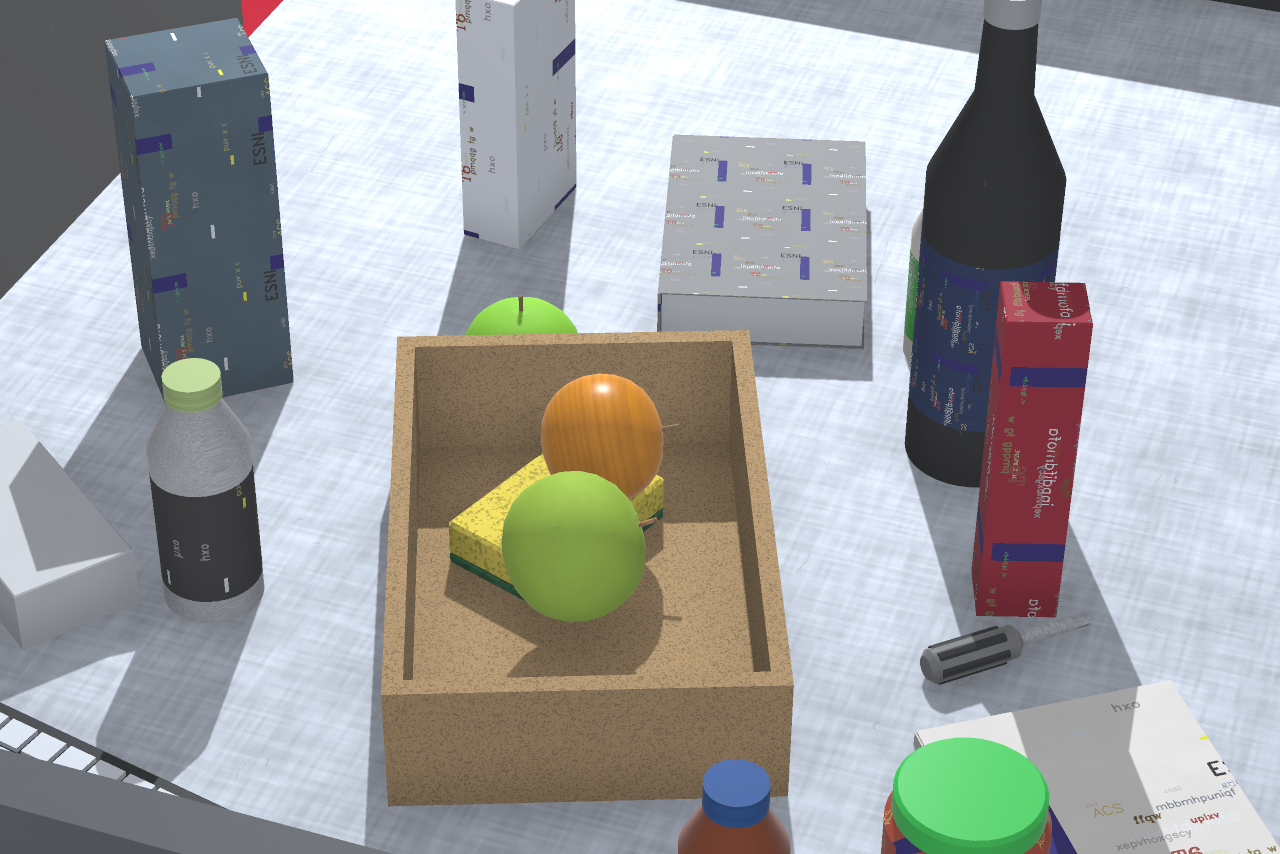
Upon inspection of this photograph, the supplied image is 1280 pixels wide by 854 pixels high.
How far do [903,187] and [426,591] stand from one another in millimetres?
509

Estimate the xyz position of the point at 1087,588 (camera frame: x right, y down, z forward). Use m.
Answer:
(0.245, 0.088, 1.556)

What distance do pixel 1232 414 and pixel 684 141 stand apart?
1.337 feet

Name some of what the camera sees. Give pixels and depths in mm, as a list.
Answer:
- bottle [980, 243]: 1528 mm
- book [766, 240]: 1766 mm

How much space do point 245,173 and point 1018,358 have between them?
0.462 metres

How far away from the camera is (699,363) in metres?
1.620

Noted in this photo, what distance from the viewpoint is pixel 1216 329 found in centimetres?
175.5

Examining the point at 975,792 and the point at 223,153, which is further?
the point at 223,153

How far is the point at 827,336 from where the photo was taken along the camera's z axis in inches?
68.24

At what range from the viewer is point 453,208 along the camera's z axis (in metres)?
1.859

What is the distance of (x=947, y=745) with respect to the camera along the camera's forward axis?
1.265 m

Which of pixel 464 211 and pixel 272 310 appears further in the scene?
pixel 464 211

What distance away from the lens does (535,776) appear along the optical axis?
1.410m

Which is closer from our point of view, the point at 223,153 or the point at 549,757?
the point at 549,757

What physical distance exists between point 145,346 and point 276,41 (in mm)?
394

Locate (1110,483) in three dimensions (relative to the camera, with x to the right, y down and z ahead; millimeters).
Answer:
(270, 32, 1631)

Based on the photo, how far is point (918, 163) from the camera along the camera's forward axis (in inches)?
75.08

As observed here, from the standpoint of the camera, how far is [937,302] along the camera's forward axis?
1.566 meters
